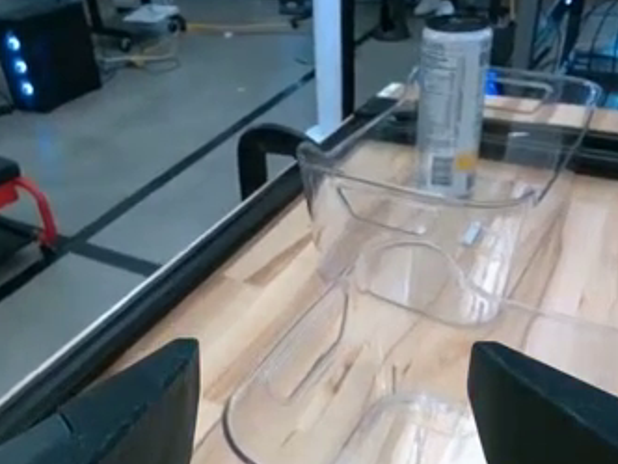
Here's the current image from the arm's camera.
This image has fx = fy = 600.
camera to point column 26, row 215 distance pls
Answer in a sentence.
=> Point column 26, row 215 sits about 7.5 ft away.
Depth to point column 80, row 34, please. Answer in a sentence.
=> It's roughly 11.6 ft from the lens.
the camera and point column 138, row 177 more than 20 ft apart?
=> no
